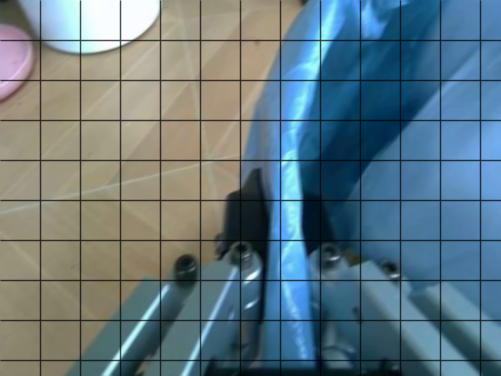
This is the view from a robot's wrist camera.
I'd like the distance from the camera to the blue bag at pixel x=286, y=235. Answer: 8.3 cm
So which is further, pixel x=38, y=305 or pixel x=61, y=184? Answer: pixel x=61, y=184
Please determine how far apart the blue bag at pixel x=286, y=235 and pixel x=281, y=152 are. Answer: 1.9 cm
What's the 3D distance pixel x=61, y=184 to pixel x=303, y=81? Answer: 56.5 cm
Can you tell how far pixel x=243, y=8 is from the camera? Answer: 82.1 cm
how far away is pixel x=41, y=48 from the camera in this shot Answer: 67.8 cm
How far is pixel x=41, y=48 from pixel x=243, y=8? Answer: 54.7 cm
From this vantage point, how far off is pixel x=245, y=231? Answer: 9.5 cm
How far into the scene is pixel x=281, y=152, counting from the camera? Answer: 8.5 cm
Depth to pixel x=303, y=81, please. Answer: 9.2 cm
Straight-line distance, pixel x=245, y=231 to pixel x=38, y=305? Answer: 47.8 cm
